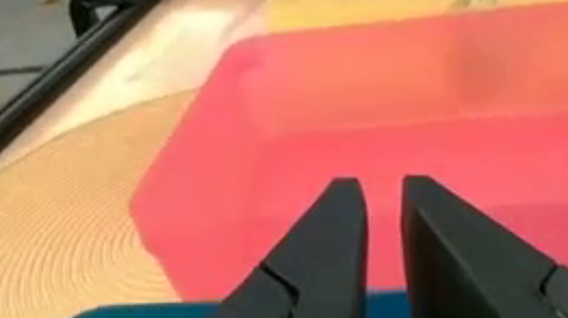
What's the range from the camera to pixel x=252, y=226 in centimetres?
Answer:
Around 29.8 centimetres.
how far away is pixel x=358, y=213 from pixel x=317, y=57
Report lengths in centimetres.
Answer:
Around 36.5 centimetres.
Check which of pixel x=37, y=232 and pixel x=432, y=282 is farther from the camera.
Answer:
Pixel x=37, y=232.
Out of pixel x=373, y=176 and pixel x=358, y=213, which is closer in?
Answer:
Pixel x=358, y=213.
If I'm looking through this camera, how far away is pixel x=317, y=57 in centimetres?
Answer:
Around 44.9 centimetres.
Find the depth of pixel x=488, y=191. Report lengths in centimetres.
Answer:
Around 38.0 centimetres.
